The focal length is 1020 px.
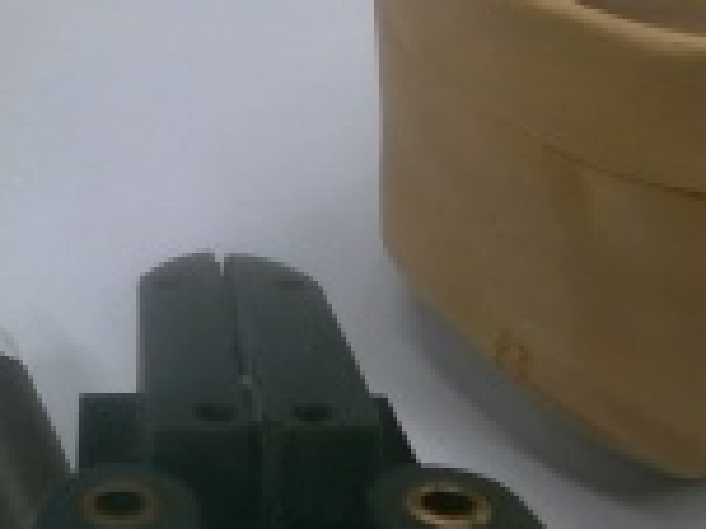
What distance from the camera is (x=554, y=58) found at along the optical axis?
0.372ft

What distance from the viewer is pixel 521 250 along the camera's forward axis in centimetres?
13.9

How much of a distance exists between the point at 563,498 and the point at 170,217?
0.285 ft

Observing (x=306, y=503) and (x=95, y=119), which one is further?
(x=95, y=119)

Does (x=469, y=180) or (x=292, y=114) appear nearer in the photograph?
(x=469, y=180)

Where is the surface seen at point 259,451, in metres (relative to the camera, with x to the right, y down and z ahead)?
(-0.007, 0.014, 0.076)

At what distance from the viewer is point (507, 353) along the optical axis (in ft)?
0.51

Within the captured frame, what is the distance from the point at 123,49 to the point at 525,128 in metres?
0.13

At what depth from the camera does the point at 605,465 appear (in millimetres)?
163

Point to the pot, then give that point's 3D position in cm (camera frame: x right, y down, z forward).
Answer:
[698,138], at (3.3, -1.3, 11.1)

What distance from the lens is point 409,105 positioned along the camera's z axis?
0.467ft

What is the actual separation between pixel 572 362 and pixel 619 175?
36mm

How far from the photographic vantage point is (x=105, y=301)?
0.19 metres

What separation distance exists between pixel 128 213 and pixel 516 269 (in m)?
0.09

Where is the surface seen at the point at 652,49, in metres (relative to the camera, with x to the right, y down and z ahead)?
(0.028, -0.021, 0.106)

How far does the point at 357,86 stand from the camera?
0.701ft

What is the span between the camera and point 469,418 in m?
0.17

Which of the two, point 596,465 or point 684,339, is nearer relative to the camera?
point 684,339
